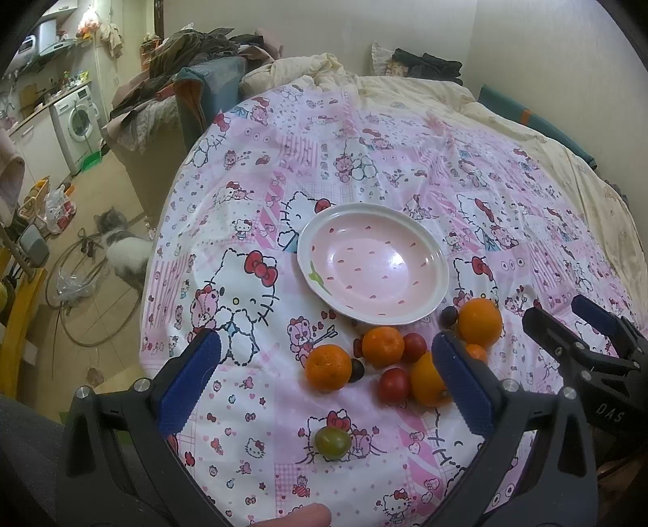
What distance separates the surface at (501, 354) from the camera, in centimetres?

I'd estimate 24.5 centimetres.

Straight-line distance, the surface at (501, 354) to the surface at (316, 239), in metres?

I get 0.294 metres.

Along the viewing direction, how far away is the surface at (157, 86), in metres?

Approximately 0.509 metres.

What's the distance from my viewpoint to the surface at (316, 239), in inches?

Close to 13.0 inches.

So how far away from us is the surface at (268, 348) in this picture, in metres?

Looks like 0.231 metres.

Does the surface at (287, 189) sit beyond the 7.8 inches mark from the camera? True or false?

True.

